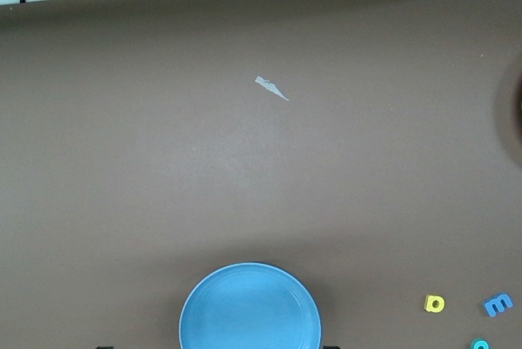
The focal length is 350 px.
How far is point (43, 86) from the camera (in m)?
0.481
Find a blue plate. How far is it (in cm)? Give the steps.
Pixel: (250, 326)
Edge pixels: (179, 331), (320, 331)
Size in the image = 320 - 179 = 141 px
Real size: about 19.6 cm
Depth = focal length * real size / size in the image = 350 * 19.6 / 141 = 48.7 cm
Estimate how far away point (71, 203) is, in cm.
49.5
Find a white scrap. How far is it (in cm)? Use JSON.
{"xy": [266, 83], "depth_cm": 48.0}
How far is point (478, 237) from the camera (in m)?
0.499
